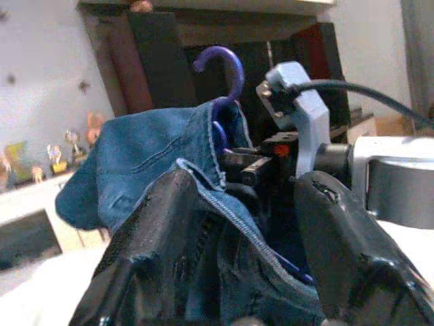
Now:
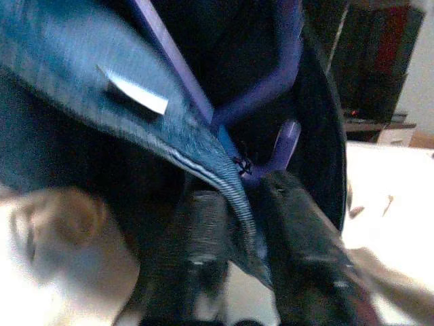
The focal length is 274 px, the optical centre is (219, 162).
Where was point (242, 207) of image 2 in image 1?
moved
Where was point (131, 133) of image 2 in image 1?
moved
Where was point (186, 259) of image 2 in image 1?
on the gripper
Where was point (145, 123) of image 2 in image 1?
moved
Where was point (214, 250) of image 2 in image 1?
on the gripper
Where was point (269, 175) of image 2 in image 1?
on the gripper
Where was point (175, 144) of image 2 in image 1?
moved
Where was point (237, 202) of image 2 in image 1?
moved
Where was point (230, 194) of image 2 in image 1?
moved
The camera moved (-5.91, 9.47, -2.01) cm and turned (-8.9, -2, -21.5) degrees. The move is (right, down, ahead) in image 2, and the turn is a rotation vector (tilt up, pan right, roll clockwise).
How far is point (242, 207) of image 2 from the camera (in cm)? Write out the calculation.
Match in image 1: it moved, so can't triangulate
Estimated depth ≈ 8.4 cm
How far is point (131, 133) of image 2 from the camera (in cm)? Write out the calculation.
Match in image 1: it moved, so can't triangulate
Estimated depth ≈ 7.6 cm
